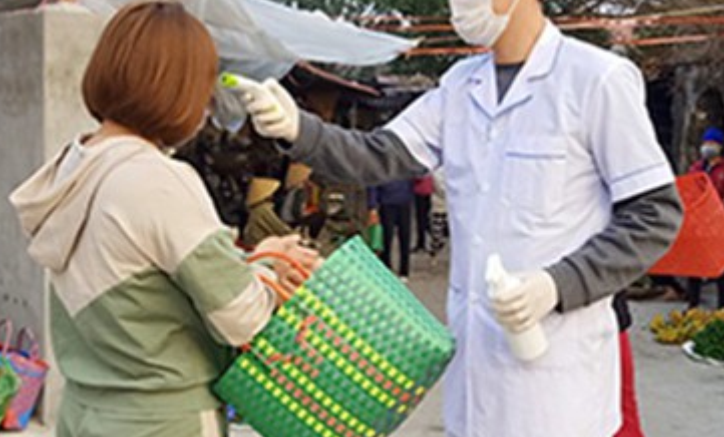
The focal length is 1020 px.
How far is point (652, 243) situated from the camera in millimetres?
2119

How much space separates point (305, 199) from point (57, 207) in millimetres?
8574

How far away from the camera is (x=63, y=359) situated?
7.00 ft

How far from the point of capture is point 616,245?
2.12 meters

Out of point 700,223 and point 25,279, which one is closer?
point 700,223

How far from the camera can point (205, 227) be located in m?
1.96

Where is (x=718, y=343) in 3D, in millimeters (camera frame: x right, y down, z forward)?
(2673, 934, 7782)

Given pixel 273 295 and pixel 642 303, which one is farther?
pixel 642 303

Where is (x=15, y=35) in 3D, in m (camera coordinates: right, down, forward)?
(-1.83, -0.97, 5.28)

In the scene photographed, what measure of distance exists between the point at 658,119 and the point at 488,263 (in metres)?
12.1

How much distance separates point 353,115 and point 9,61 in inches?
399

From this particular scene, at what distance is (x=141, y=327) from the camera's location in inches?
77.7

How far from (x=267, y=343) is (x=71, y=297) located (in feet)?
1.35

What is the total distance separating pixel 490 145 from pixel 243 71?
5.57 meters

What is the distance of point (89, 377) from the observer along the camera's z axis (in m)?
2.02

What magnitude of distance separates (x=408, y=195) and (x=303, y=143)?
29.1ft

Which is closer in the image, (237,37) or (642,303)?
(237,37)

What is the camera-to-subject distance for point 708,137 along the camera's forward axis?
30.9 ft

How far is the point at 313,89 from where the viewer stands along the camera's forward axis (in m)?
12.1

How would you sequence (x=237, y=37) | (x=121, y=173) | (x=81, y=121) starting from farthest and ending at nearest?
(x=237, y=37), (x=81, y=121), (x=121, y=173)

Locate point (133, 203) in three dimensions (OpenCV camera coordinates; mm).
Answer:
(-438, -29, 1939)

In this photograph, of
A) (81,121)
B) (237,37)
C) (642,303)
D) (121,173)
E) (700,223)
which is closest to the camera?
(121,173)

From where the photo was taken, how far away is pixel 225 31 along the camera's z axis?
733 cm
